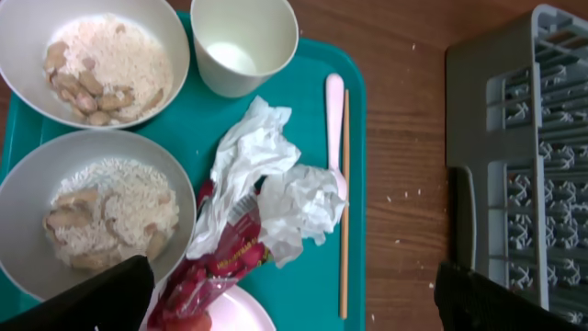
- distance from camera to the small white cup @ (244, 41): 11 inches
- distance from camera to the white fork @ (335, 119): 12 inches
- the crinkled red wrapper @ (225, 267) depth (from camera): 8 inches
